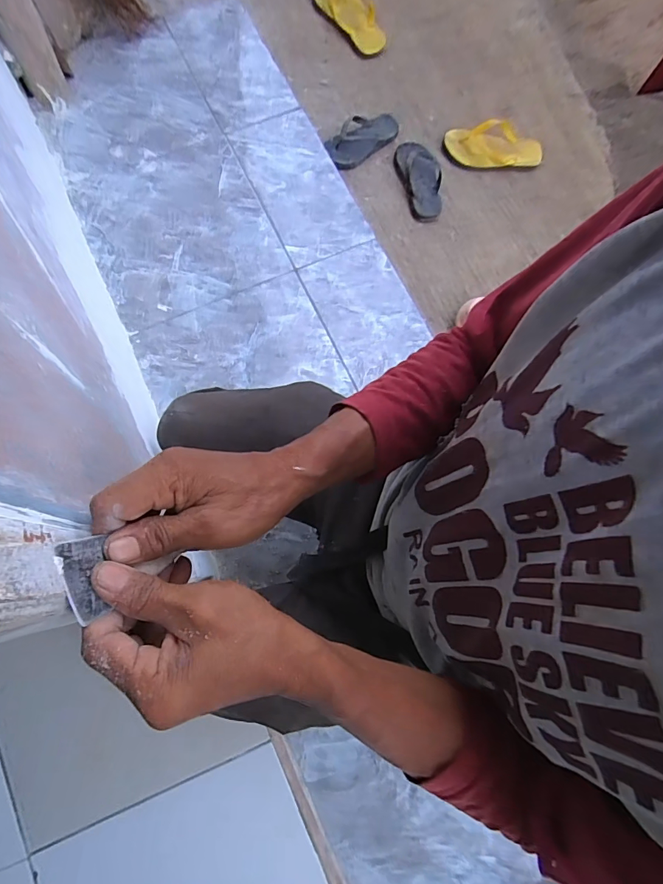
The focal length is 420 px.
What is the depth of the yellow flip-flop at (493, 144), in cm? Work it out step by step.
Endpoints: (442, 146), (540, 143)
Physical size ≈ 23.8 cm
Size in the image = √((540 - 442)² + (146 - 143)²) = 98 px
Distance from the camera = focal length · physical size / size in the image = 420 · 23.8 / 98 = 102.0 cm
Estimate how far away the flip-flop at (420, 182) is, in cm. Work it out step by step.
Endpoints: (407, 142), (435, 220)
Physical size ≈ 20.0 cm
Size in the image = √((435 - 407)² + (220 - 142)²) = 83 px
Distance from the camera = focal length · physical size / size in the image = 420 · 20.0 / 83 = 101.2 cm
